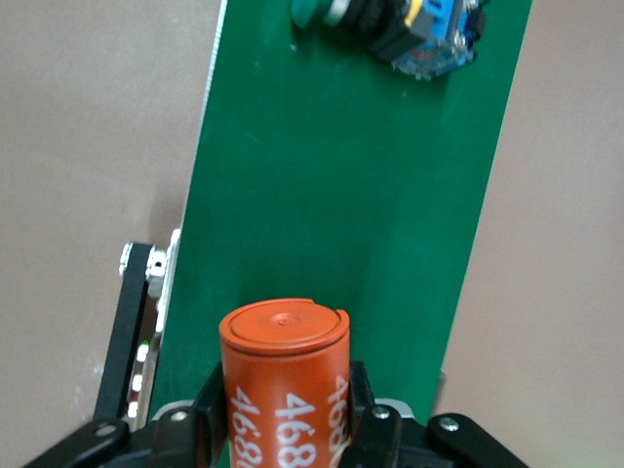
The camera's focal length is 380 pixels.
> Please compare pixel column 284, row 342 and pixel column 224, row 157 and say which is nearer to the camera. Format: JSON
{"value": "pixel column 284, row 342"}
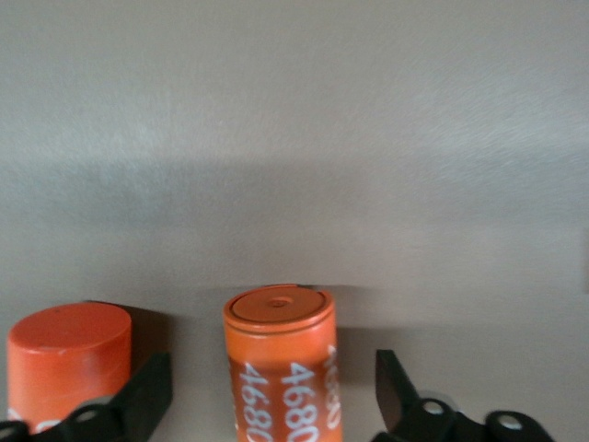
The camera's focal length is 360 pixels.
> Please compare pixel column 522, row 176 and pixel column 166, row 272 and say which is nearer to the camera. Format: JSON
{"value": "pixel column 522, row 176"}
